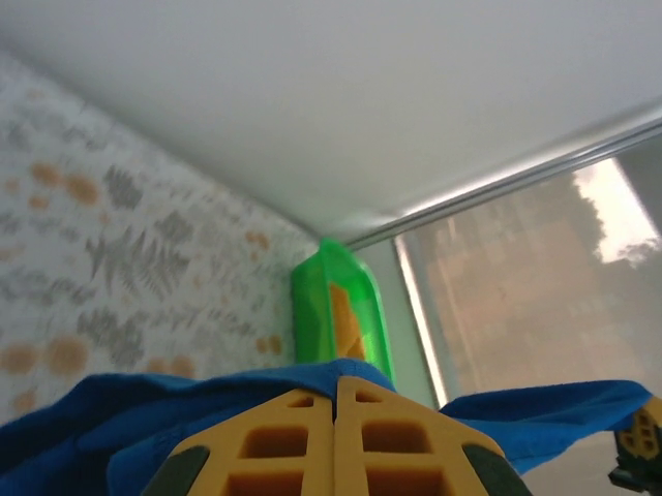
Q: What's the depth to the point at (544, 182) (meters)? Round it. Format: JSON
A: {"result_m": 0.94}
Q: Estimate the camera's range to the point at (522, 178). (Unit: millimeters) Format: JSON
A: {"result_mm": 892}
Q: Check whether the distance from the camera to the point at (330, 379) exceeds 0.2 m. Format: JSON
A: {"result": false}
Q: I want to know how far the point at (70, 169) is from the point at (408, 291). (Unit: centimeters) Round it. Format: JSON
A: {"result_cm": 78}
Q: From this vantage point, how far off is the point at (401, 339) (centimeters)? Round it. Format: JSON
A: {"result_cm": 100}
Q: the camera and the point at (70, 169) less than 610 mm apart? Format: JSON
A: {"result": true}
